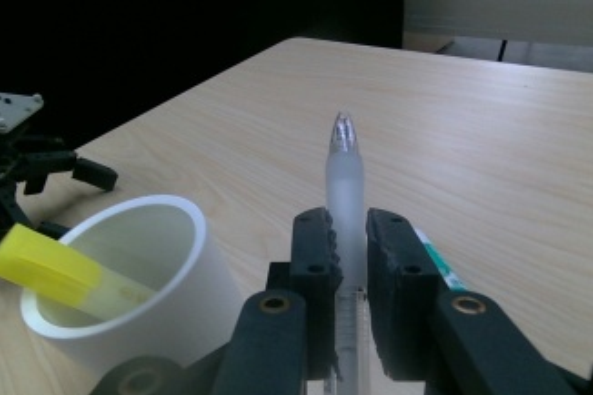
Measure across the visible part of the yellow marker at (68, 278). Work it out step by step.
True size ~ 2.5 cm
Opposite edges: (57, 303), (81, 252)
Size in pixels = sqrt((81 - 57)**2 + (303 - 252)**2) = 56 px
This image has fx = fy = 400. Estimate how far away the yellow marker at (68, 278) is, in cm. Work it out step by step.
Distance from the camera = focal length * true size / size in pixels = 400 * 2.5 / 56 = 17.9 cm
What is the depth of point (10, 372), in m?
0.264
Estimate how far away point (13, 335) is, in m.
0.288
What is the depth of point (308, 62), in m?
0.575
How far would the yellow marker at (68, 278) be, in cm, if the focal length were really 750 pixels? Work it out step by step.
Distance from the camera = focal length * true size / size in pixels = 750 * 2.5 / 56 = 33.5 cm
